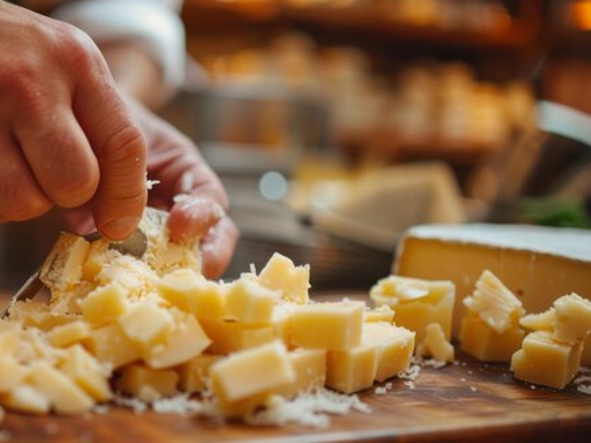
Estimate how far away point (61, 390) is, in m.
0.423
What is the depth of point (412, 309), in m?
0.555
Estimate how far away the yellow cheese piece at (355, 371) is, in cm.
46.8
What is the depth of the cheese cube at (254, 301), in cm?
45.4
